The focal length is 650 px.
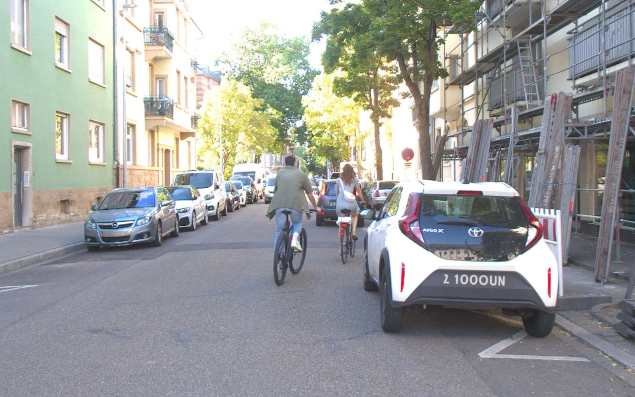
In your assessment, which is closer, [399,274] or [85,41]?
[399,274]

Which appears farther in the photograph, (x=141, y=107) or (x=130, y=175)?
(x=141, y=107)

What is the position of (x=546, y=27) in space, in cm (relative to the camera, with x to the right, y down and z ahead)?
(584, -417, 1652)

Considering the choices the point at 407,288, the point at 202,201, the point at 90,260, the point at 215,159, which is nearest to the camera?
the point at 407,288

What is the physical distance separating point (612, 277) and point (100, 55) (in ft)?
70.6

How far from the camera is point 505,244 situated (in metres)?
6.27

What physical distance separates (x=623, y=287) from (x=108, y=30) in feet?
74.6

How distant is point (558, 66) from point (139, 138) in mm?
20257

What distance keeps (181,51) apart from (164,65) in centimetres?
259

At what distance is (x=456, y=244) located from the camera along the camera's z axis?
6234 mm

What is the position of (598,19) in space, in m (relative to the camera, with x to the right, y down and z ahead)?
(5.78, -3.50, 13.31)

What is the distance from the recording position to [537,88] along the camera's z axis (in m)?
18.2

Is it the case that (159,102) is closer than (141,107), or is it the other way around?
(141,107)

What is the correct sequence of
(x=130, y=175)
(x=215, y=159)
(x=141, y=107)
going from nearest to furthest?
(x=130, y=175), (x=141, y=107), (x=215, y=159)

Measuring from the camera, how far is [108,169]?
26195mm

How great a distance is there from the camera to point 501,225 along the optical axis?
246 inches

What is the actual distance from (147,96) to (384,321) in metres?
27.8

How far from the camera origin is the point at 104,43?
25.8 m

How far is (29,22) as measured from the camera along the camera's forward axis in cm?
1891

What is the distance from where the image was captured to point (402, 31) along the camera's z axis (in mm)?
17648

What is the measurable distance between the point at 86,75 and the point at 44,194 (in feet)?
18.7

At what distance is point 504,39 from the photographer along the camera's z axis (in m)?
22.1

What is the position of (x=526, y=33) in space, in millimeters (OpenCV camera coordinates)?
(5568, -4187, 17222)
